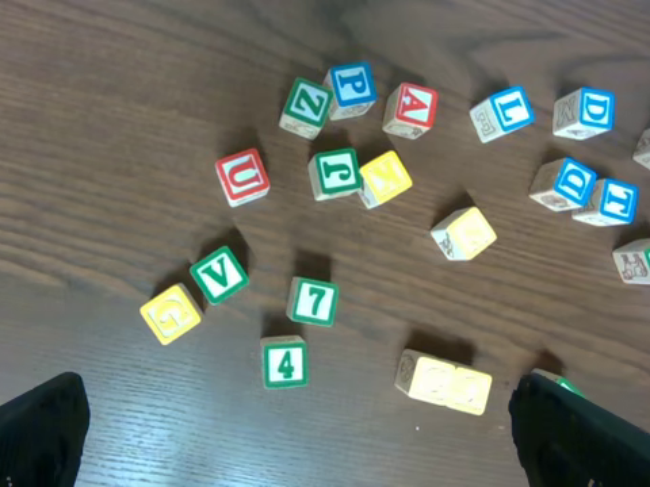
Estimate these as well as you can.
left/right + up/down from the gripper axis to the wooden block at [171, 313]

left 0.082 metres, down 0.098 metres

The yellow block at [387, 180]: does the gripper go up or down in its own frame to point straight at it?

down

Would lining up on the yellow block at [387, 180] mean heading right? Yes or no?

yes

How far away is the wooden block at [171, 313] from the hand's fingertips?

0.214 metres

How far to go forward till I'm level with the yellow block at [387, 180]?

0.235 metres

